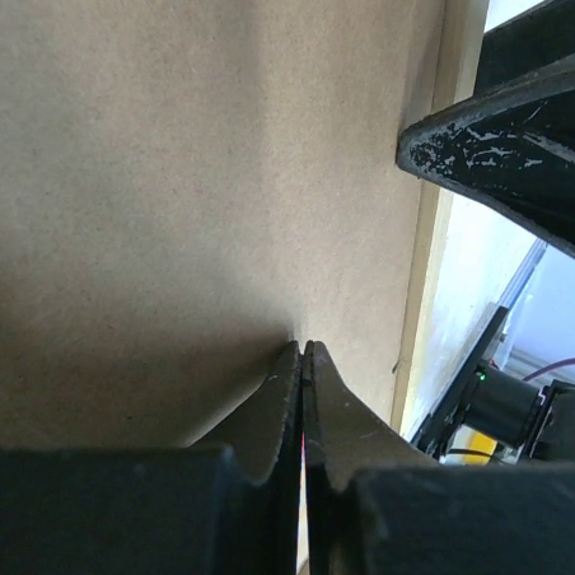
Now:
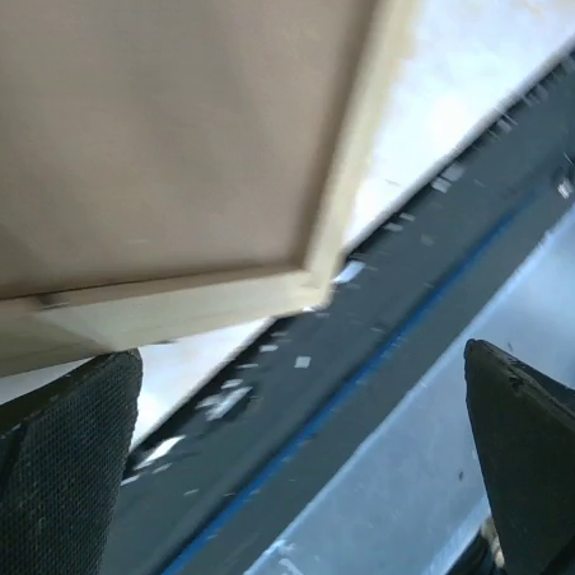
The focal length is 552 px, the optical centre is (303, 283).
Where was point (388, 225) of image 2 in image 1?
out of view
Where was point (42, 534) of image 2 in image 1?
on the gripper
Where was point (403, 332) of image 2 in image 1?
out of view
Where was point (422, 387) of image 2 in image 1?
out of view
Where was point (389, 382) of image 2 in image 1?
out of view
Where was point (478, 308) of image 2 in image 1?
out of view
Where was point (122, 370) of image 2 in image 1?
on the gripper
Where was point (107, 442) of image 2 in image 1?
on the gripper
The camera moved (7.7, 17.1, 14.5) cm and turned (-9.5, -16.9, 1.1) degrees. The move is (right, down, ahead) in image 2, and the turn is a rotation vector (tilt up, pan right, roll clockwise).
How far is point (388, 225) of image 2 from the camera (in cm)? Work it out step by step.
Match in image 1: out of view, so can't triangulate
Depth ≈ 21.6 cm
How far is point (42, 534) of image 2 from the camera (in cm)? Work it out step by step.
Match in image 1: it moves with the camera, so can't triangulate
Depth ≈ 9.2 cm
